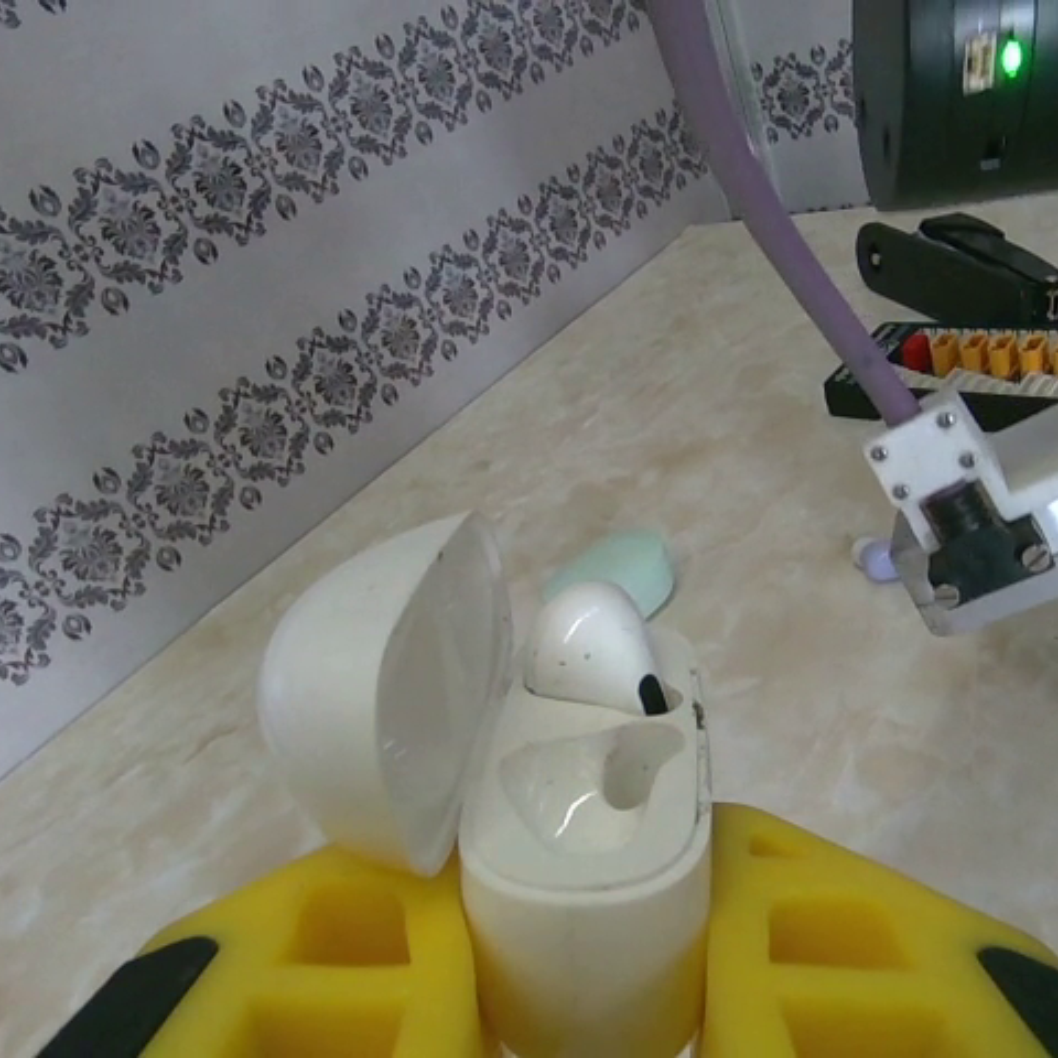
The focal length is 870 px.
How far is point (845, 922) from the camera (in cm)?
6.9
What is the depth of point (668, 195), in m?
0.77
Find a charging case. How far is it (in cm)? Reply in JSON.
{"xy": [411, 739], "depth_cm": 6.7}
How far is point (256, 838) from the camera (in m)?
0.35
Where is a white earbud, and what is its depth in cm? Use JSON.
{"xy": [591, 649], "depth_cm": 8.6}
